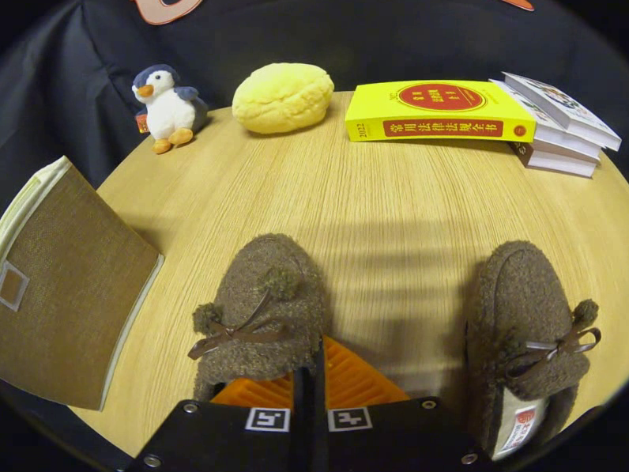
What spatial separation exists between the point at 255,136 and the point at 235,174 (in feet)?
0.370

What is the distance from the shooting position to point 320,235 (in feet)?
0.839

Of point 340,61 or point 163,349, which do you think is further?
point 340,61

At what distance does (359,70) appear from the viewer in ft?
1.556

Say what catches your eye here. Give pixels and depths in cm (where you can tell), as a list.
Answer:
- thick yellow book (434, 111): 27.4 cm
- storage box (62, 296)
- yellow bun-shaped soft toy (282, 96): 32.4 cm
- pale wood-grain table (382, 209): 26.0 cm
- plush penguin (165, 107): 39.9 cm

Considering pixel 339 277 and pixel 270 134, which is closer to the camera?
pixel 339 277

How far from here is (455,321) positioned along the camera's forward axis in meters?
0.175

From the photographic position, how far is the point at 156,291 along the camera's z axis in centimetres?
24.5

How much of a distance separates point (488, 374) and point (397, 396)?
7.0 centimetres

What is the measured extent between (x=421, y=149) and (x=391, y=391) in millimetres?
324

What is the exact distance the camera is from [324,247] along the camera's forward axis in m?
0.246

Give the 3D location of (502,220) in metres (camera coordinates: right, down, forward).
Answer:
(0.196, -0.019, 0.220)

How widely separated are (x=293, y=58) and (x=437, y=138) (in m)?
0.429

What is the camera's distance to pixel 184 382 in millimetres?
175

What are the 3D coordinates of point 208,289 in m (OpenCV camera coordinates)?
(-0.106, 0.062, 0.238)

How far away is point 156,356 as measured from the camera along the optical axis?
194mm

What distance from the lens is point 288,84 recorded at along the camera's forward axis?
0.317m

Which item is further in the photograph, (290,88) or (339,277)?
(290,88)
